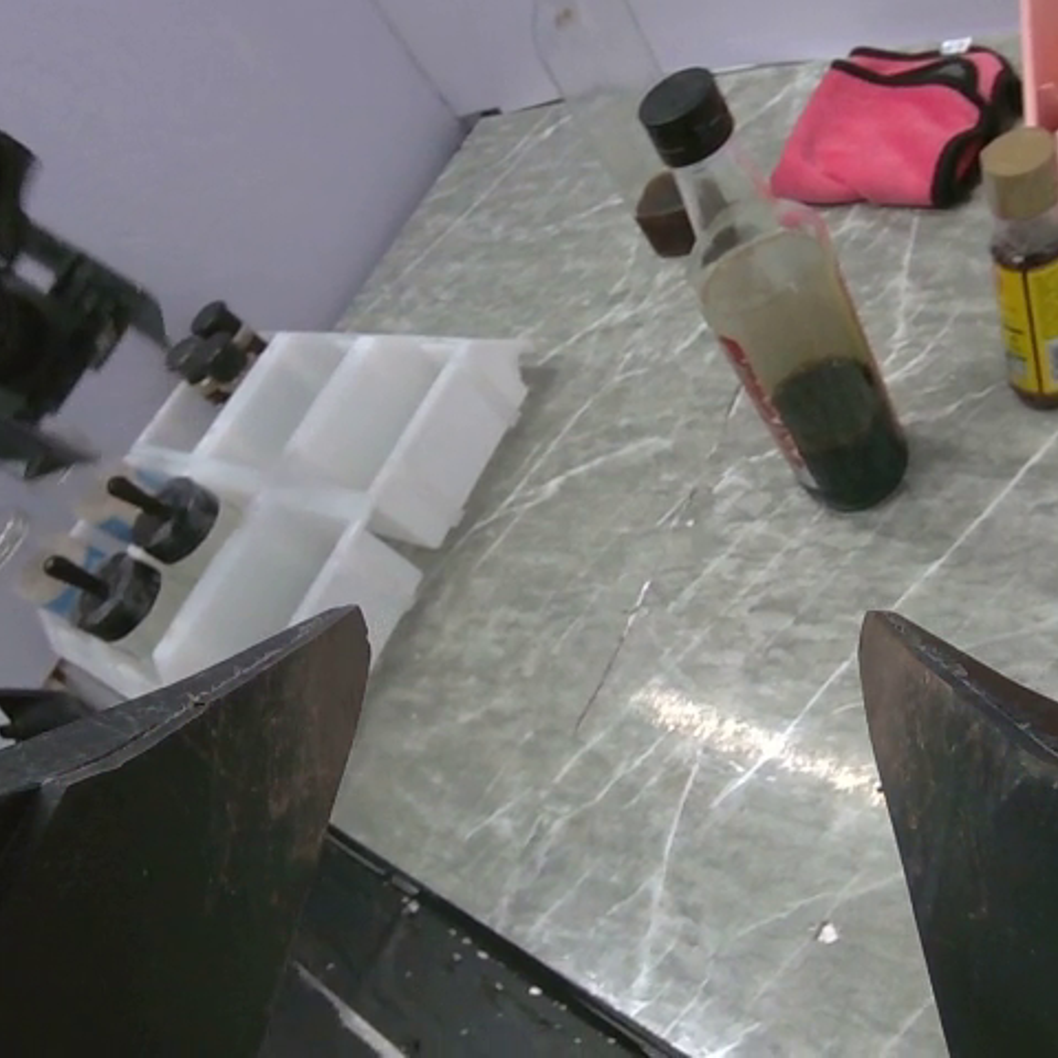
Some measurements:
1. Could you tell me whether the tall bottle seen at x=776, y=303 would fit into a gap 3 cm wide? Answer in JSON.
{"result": false}
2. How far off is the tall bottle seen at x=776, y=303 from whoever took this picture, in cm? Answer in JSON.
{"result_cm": 36.6}
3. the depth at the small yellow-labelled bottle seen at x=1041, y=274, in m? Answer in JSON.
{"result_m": 0.391}
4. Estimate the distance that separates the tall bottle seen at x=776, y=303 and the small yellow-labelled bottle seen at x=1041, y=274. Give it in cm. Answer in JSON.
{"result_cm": 12.9}
